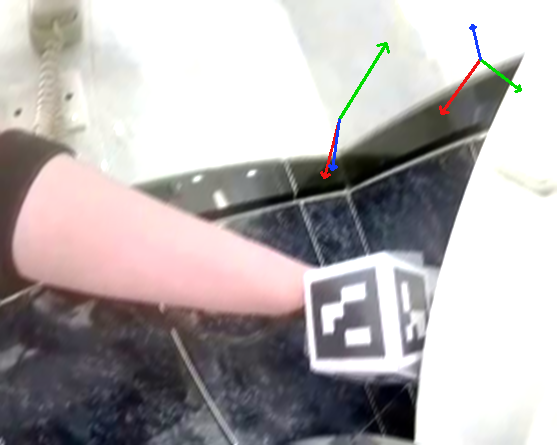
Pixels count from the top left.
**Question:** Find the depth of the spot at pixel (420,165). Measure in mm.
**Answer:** Approximately 354 mm.

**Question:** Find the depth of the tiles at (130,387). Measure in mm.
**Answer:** 267 mm from the camera.

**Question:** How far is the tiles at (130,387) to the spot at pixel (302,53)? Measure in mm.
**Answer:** ~576 mm

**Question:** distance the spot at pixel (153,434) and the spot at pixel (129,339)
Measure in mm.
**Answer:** Roughly 114 mm in a straight line.

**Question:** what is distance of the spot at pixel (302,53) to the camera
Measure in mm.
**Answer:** 501 mm from the camera.

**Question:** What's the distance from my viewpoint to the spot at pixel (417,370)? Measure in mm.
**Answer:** 133 mm from the camera.

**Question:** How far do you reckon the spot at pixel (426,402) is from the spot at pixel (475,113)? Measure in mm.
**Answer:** Close to 323 mm.

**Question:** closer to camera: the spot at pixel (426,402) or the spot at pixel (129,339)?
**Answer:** The spot at pixel (426,402), it seems.

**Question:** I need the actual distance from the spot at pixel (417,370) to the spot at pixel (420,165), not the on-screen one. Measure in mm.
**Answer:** Best guess: 303 mm.

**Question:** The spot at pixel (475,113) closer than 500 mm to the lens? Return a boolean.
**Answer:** true

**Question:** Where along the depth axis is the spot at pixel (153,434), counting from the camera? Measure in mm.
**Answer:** I'd estimate 259 mm.

